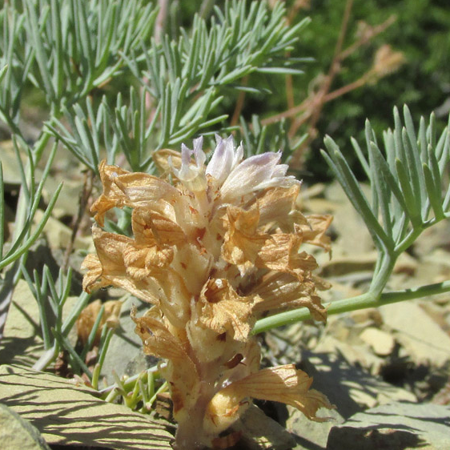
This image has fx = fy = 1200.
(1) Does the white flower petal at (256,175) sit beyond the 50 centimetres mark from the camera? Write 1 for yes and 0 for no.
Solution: 0
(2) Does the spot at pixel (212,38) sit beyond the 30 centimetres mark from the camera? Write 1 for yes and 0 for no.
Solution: 1
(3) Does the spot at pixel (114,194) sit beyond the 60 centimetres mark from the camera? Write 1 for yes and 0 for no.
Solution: 0
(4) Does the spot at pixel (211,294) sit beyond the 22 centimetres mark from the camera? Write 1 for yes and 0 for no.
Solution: 1
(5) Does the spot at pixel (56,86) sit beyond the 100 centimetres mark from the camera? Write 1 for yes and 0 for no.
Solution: 0
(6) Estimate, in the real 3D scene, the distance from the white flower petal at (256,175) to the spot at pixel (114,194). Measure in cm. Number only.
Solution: 3.8
